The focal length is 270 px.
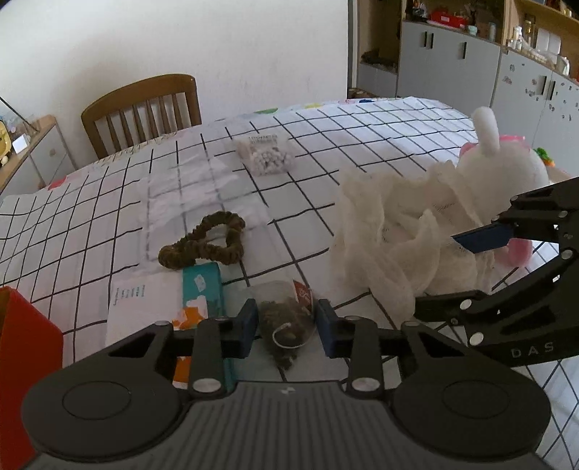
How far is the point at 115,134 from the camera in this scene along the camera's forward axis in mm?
807

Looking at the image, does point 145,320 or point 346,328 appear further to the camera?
point 145,320

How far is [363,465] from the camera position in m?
0.04

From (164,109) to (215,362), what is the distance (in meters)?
0.97

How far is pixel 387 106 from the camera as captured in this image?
0.42 metres

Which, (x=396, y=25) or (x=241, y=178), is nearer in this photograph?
(x=241, y=178)

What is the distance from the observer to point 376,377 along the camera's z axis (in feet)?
0.20

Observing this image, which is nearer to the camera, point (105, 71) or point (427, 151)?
point (427, 151)

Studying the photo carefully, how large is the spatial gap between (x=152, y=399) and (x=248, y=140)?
0.928 feet

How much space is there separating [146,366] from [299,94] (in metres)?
1.23

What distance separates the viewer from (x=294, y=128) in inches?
13.99

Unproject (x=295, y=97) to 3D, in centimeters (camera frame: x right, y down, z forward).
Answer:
(3.8, -63.7, 108.2)

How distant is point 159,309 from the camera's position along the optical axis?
0.15 metres

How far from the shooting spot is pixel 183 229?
22.9cm

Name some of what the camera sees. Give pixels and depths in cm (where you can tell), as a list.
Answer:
- brown scrunchie (206, 240)
- teal tissue pack (203, 289): 16.1 cm

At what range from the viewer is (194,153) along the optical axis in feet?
1.06

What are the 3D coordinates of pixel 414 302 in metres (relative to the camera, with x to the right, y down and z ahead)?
(0.077, 0.038, 0.149)

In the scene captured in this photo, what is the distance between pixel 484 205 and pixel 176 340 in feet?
0.77
